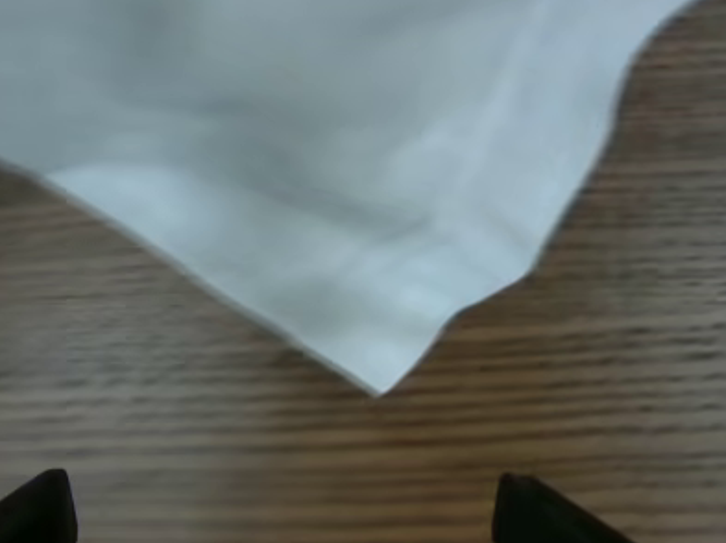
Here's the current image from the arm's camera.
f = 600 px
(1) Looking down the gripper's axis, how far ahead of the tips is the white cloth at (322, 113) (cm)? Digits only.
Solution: 3.8
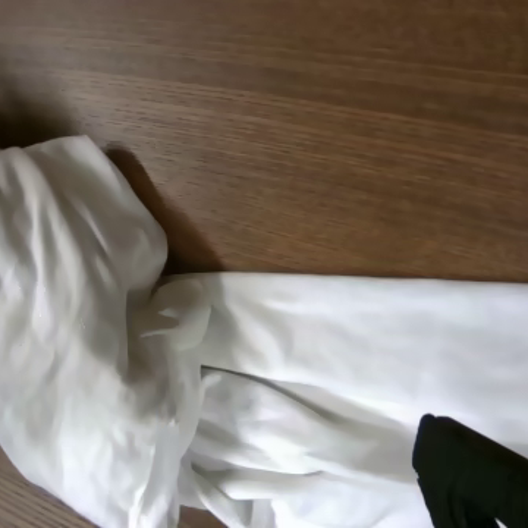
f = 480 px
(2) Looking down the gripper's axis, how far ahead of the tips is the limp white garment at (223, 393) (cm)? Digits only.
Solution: 13.7
